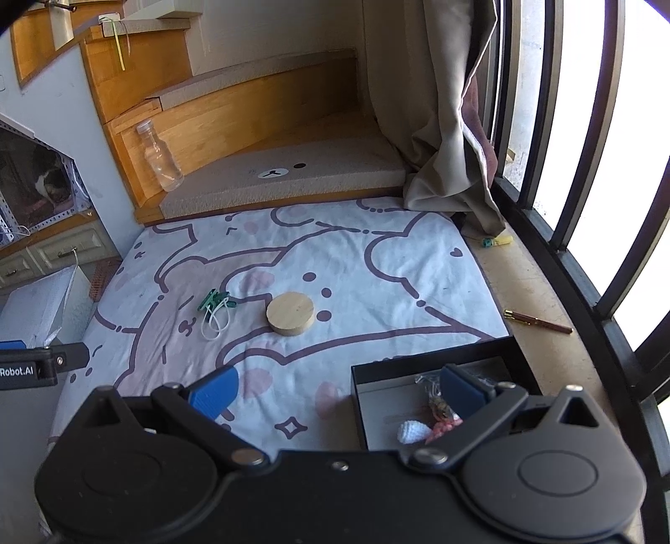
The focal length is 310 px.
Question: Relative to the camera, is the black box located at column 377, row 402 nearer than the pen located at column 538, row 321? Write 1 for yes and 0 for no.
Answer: 1

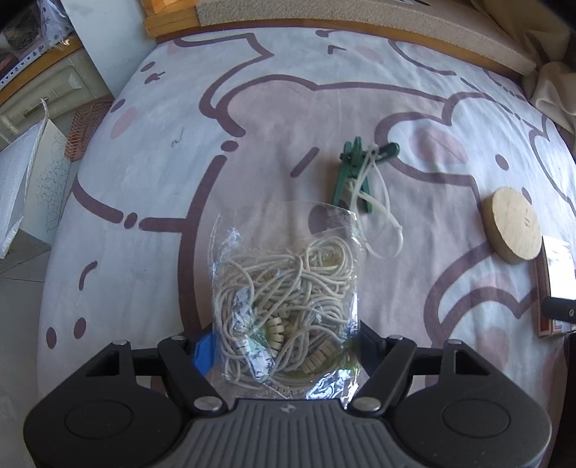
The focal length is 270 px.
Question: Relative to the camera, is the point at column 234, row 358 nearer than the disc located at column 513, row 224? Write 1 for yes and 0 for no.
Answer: 1

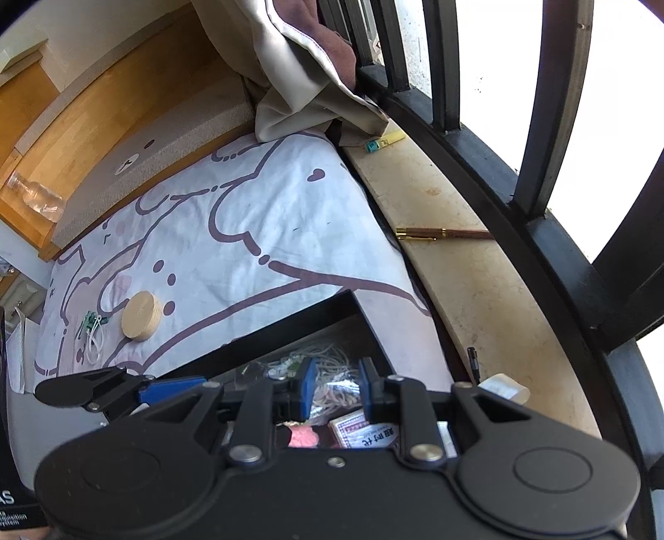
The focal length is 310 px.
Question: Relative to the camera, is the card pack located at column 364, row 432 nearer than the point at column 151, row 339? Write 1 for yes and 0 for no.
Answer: 1

